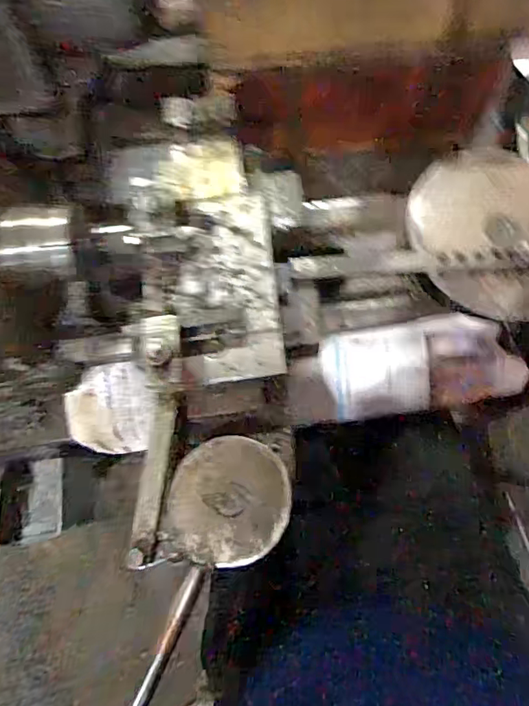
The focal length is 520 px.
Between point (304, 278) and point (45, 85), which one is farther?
point (45, 85)

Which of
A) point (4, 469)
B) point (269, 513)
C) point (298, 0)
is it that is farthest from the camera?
point (4, 469)

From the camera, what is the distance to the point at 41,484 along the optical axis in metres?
0.70

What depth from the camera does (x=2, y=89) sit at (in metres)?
0.59

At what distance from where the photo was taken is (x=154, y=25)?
2.220 feet

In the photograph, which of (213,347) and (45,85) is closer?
(213,347)

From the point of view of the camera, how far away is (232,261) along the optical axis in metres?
0.47

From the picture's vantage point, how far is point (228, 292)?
1.501ft

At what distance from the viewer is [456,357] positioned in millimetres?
590

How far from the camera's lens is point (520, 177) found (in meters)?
0.52

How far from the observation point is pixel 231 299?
454 millimetres

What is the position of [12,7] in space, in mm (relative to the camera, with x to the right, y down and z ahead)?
(-278, -387, 574)

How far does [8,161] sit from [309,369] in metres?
0.43

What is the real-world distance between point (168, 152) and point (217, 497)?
35.4 centimetres

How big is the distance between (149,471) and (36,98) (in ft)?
1.55

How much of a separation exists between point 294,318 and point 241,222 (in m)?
0.11

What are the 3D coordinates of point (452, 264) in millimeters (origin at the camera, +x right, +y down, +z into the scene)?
(192, -91, 498)

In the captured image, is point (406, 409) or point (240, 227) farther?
point (406, 409)

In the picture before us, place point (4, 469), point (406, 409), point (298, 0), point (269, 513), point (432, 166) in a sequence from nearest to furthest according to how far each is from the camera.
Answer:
point (269, 513) → point (298, 0) → point (432, 166) → point (406, 409) → point (4, 469)

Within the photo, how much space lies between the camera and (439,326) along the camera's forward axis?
584 mm

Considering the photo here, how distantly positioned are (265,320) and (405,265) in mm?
163

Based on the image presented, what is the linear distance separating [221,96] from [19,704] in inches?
53.56

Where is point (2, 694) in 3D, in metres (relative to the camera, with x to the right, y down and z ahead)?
(-0.560, 0.734, 1.275)
